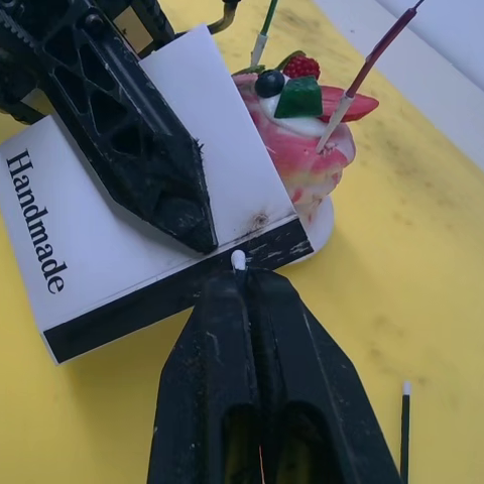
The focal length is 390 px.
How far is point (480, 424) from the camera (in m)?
0.215
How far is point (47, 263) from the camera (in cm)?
12.4
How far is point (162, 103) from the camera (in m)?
0.112
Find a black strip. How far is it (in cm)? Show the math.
Position in the image: (283, 244)
Endpoints: (51, 348), (305, 235)
Span in the image = sqrt((305 - 51)^2 + (348 - 235)^2) = 278 px
True span ≈ 8.4 cm
Distance = focal length * true span / span in the image = 390 * 8.4 / 278 = 11.8 cm
